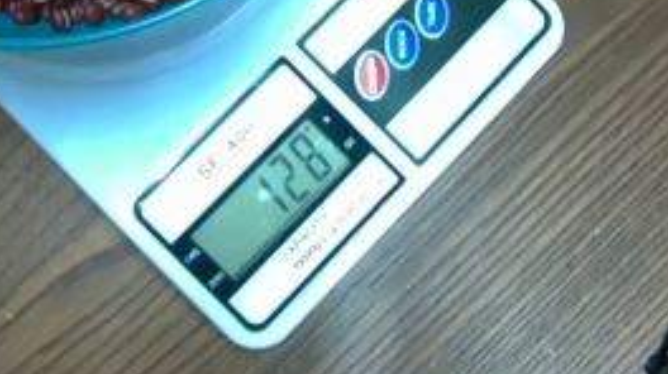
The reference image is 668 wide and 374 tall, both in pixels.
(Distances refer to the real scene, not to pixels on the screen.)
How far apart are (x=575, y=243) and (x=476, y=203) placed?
0.04 m

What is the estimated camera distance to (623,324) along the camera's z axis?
285 mm

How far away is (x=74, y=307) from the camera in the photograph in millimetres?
268

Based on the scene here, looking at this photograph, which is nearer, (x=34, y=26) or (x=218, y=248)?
(x=34, y=26)

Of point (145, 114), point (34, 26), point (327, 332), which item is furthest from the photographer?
point (327, 332)

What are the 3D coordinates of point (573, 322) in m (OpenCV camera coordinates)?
(0.078, 0.044, 0.284)

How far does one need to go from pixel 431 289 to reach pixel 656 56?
114mm

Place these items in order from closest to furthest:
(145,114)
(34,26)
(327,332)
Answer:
1. (34,26)
2. (145,114)
3. (327,332)

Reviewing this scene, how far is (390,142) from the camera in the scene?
266mm

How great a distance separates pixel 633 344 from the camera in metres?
0.28

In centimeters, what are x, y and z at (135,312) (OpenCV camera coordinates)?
(-6.5, 4.1, 27.0)

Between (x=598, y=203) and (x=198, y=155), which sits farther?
(x=598, y=203)

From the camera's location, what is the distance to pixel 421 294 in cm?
28.0

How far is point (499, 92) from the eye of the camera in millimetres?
272

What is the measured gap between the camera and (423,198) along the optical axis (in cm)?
28.2

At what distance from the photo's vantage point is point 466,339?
0.918 feet

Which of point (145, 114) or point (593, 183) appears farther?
point (593, 183)

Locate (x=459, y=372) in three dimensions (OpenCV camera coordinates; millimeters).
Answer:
(40, 60, 279)

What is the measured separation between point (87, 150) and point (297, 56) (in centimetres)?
7.2

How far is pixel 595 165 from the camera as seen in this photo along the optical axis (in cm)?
28.8

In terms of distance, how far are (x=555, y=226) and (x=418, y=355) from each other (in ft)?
0.21

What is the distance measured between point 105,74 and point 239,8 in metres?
0.05

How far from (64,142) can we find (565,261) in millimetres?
168
